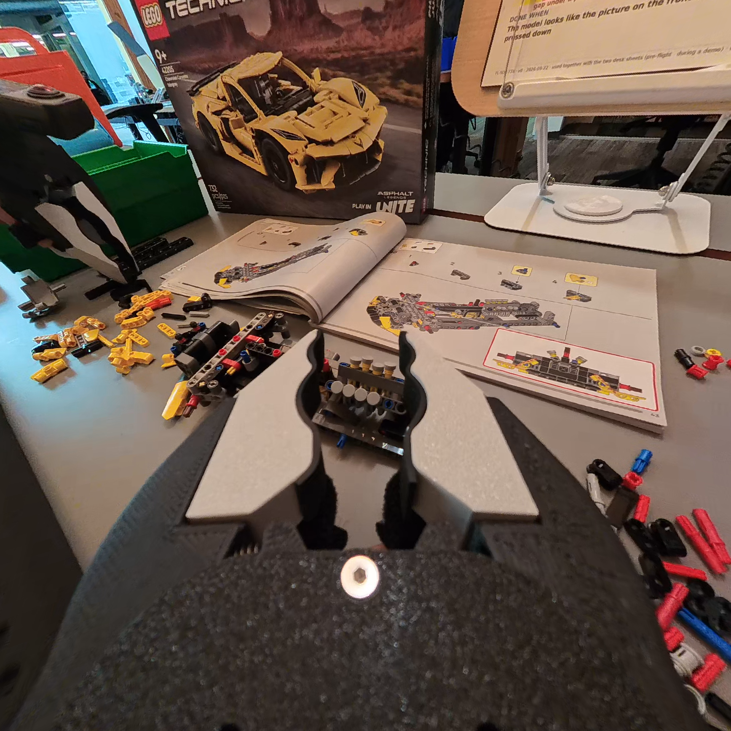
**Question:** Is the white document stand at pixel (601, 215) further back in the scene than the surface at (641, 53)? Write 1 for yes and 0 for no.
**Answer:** 1

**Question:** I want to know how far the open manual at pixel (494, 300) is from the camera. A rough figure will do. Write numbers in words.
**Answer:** twenty-nine centimetres

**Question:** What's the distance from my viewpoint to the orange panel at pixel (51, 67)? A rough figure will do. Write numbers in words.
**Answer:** ninety-five centimetres

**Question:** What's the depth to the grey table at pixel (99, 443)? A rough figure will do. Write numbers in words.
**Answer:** twenty-three centimetres

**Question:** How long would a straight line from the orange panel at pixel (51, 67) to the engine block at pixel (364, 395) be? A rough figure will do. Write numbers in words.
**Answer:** one hundred fifty-five centimetres

